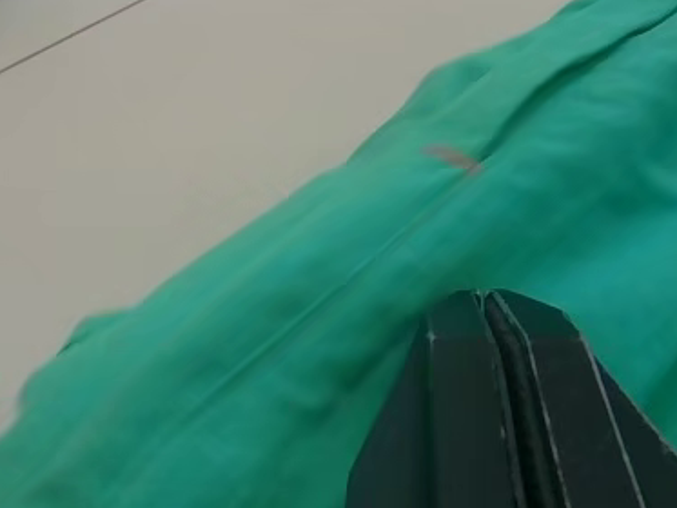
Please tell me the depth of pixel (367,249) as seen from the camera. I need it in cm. approx. 10 cm
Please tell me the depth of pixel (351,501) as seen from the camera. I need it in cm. approx. 6 cm
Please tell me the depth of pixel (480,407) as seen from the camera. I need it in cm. approx. 6 cm
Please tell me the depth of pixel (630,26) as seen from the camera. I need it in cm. approx. 13 cm
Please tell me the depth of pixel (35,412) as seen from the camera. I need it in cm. approx. 10 cm
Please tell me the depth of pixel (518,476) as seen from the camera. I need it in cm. approx. 6 cm
